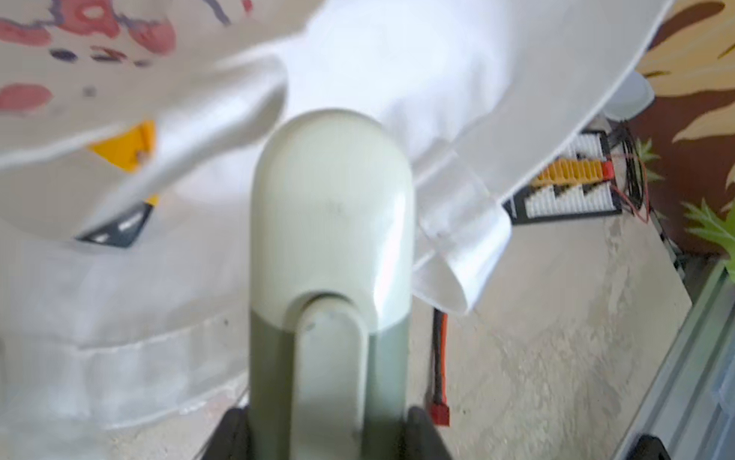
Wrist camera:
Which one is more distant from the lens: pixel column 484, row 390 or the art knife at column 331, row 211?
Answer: pixel column 484, row 390
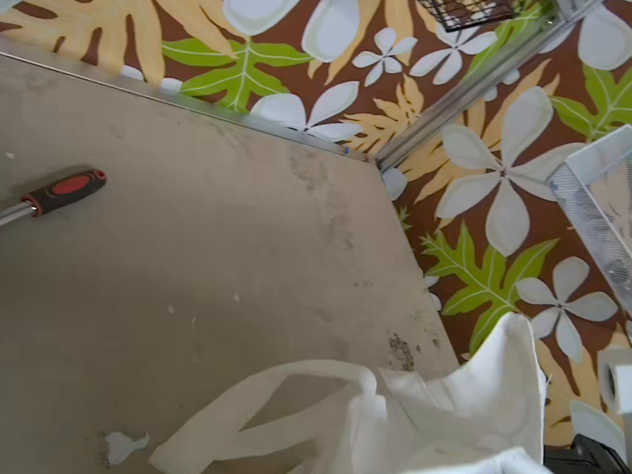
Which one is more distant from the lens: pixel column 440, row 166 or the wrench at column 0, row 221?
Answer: pixel column 440, row 166
